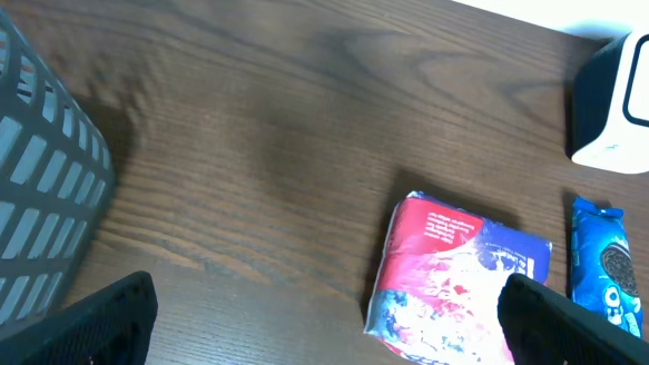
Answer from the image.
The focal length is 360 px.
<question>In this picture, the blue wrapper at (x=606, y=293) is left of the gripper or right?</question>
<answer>Right.</answer>
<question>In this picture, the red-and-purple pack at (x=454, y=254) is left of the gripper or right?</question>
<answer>Right.</answer>
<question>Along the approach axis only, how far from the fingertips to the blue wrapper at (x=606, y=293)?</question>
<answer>16.8 cm.</answer>
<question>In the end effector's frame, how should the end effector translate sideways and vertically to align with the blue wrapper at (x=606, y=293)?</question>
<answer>Right 25.1 cm, down 17.2 cm.</answer>
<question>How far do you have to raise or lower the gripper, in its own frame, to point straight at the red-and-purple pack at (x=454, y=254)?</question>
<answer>Down 11.3 cm.</answer>
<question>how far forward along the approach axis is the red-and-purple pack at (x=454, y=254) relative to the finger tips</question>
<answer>15.2 cm.</answer>
